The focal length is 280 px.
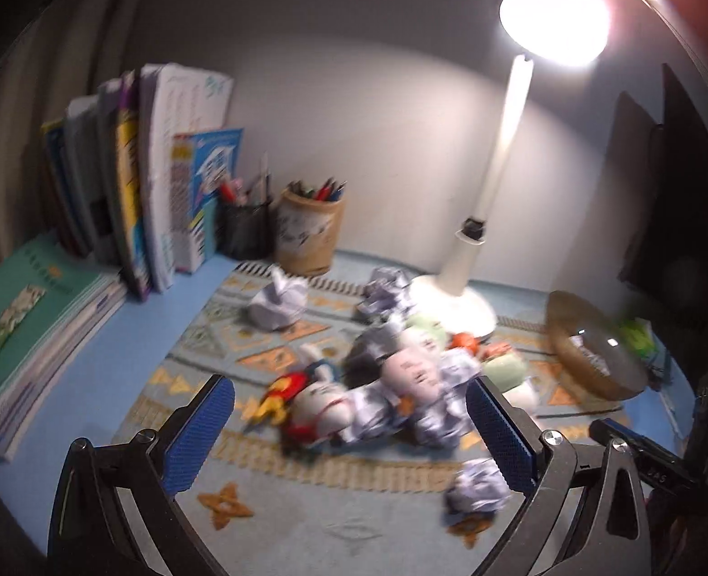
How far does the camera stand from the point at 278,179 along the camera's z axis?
0.444 m

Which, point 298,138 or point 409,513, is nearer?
point 409,513

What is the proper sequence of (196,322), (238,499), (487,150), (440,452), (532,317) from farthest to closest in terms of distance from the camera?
(532,317) → (487,150) → (196,322) → (440,452) → (238,499)

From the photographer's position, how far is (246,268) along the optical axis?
42.3 centimetres

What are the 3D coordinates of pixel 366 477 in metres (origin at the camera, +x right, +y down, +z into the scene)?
(0.011, 0.159, 0.195)

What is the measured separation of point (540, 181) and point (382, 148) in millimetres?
299

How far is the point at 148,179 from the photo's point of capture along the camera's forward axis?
0.239 m

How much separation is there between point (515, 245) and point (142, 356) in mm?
616

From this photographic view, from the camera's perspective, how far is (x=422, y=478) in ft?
0.655

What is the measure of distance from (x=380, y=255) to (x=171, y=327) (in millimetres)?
368

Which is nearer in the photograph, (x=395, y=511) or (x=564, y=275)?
(x=395, y=511)

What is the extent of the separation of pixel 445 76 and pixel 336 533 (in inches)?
22.80

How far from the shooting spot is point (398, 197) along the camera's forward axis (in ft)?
1.483

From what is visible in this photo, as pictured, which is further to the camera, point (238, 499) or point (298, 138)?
point (298, 138)

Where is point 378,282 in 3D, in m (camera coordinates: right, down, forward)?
(0.031, -0.008, 0.353)

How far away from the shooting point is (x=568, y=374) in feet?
1.153

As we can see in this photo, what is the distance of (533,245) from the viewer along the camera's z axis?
0.468 metres

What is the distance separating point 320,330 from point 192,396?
174 millimetres

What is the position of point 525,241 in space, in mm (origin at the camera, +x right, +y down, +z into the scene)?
(336, -93, 466)

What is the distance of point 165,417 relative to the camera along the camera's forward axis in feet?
0.623

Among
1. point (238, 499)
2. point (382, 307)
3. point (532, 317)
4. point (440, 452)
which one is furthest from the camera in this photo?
point (532, 317)

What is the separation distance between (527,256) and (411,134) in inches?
12.82

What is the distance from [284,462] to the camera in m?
0.193
